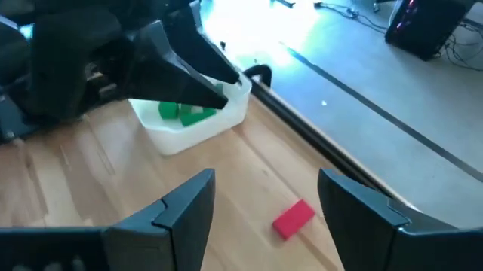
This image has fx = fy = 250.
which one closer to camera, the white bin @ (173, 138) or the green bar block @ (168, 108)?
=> The white bin.
